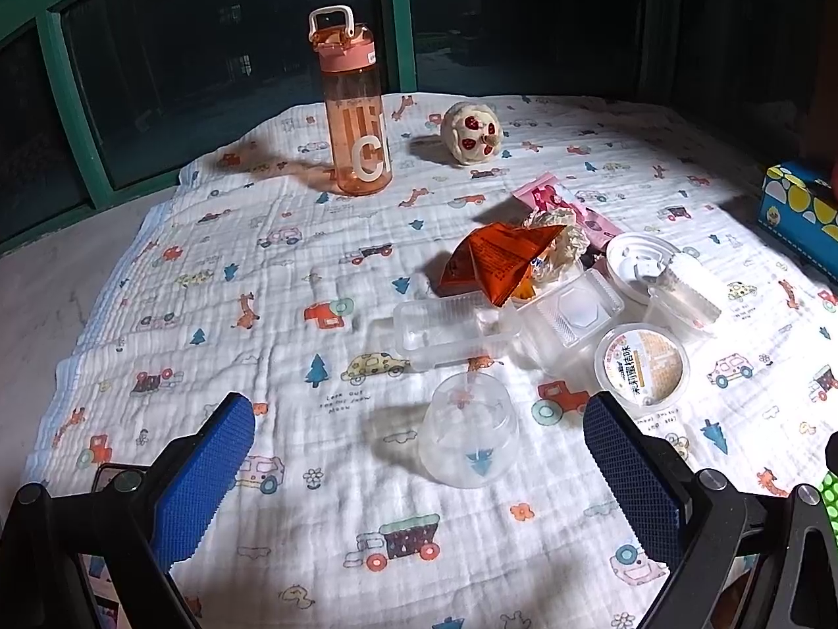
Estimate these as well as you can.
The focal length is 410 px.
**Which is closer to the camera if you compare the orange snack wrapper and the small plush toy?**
the orange snack wrapper

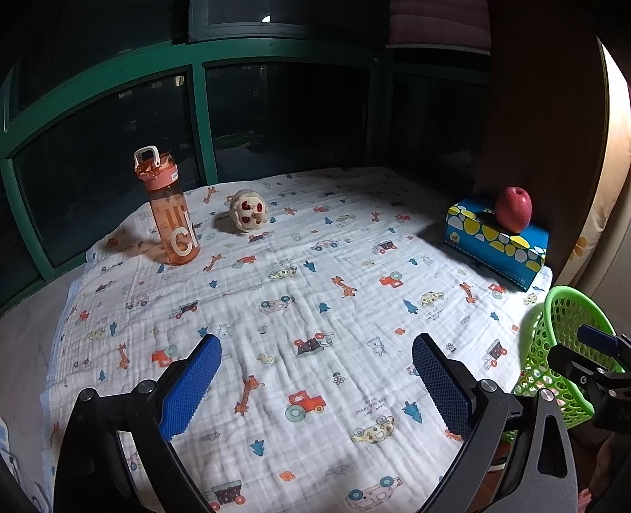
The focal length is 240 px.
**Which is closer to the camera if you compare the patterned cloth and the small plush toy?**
the patterned cloth

